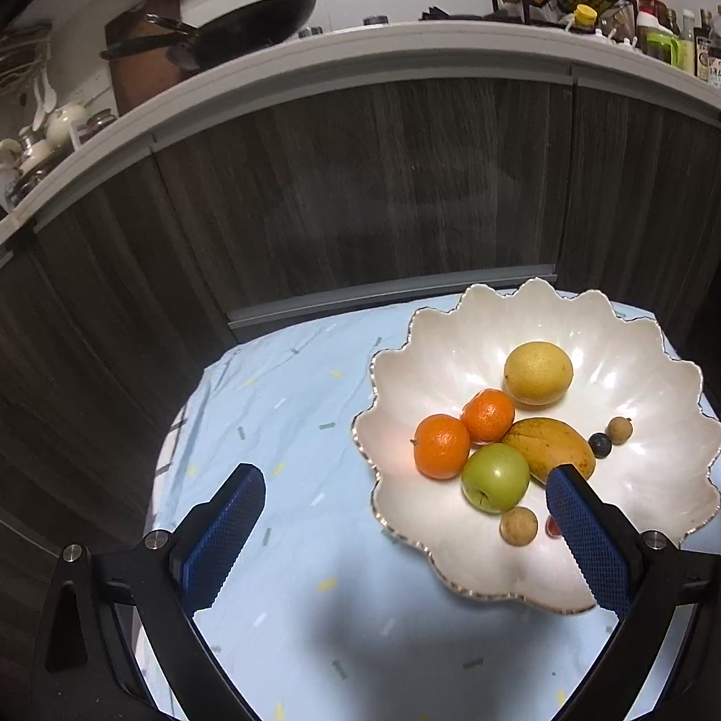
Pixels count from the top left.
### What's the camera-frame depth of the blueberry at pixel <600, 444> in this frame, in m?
Estimated at 0.250 m.

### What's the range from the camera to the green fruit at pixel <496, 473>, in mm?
219 mm or so.

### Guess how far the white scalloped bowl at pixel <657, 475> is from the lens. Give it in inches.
Maybe 8.7 in.

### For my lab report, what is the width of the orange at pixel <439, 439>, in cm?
Approximately 4.1 cm.

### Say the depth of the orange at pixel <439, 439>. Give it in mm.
Its depth is about 244 mm.

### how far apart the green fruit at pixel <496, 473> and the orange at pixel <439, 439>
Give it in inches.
Close to 1.9 in.

